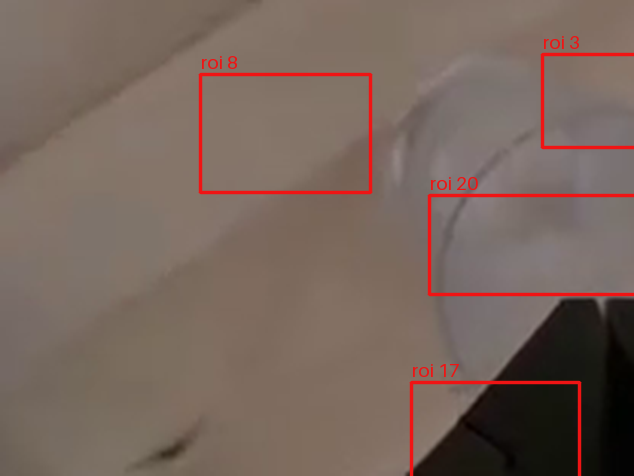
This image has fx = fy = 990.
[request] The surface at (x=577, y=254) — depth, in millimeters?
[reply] 304
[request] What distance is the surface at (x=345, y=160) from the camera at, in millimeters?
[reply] 284
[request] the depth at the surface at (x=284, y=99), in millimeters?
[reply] 276
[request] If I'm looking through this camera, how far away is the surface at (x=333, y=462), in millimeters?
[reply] 323
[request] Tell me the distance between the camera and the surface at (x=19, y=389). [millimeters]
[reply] 301
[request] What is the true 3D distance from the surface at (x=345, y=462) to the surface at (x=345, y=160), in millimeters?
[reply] 101
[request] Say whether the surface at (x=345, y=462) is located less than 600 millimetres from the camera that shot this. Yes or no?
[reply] Yes.
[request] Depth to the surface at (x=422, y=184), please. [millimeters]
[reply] 290
